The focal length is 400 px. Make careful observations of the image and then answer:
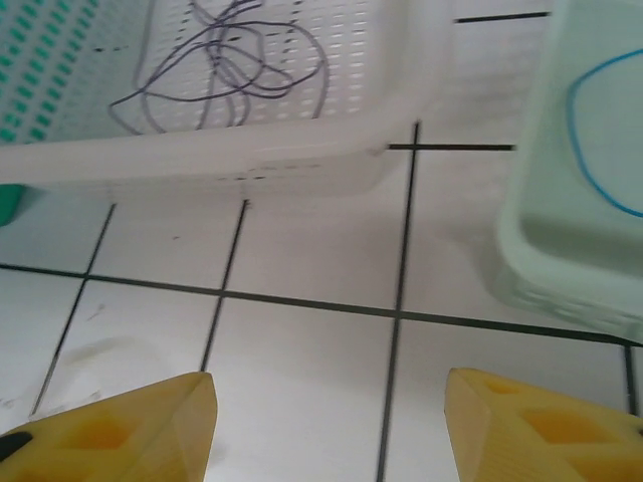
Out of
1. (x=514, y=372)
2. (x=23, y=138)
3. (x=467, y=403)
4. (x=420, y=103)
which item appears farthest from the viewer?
(x=23, y=138)

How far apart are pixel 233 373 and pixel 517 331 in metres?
0.143

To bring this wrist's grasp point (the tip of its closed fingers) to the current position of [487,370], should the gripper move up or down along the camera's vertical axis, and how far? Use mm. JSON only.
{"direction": "down", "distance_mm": 23}

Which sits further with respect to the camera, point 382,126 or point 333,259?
point 333,259

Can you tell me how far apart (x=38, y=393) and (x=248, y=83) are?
235mm

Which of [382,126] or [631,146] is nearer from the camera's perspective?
[382,126]

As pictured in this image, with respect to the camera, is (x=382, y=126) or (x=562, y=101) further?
(x=562, y=101)

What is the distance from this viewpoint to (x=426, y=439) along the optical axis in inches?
6.95

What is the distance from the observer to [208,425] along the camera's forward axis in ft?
0.295

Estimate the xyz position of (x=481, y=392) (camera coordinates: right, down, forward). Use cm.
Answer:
(3.1, 2.8, 7.6)

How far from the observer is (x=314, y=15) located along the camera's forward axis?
0.288 m

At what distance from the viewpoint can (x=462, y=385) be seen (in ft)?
0.271

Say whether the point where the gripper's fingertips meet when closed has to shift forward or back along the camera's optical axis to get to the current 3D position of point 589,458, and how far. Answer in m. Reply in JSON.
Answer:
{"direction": "back", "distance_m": 0.036}

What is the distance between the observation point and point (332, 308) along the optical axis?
0.686 feet

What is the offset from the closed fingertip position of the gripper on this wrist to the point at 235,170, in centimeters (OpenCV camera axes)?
(-3.0, -5.9, 3.8)

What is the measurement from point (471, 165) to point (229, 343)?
0.545ft

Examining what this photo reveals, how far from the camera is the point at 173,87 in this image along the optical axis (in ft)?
0.964

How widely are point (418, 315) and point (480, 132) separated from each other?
113 mm

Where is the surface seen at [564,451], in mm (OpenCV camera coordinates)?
(36, 30, 58)

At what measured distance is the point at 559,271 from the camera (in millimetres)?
112

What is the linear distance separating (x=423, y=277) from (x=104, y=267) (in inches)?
7.81

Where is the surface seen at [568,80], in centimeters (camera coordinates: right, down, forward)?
(13.9, -9.3, 22.2)

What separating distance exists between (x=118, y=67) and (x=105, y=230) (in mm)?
129

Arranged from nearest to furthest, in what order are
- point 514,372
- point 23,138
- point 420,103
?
1. point 420,103
2. point 514,372
3. point 23,138

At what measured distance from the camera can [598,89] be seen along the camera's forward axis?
8.51 inches

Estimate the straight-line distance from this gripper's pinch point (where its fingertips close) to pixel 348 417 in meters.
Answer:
0.106

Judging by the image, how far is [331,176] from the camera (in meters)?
0.185
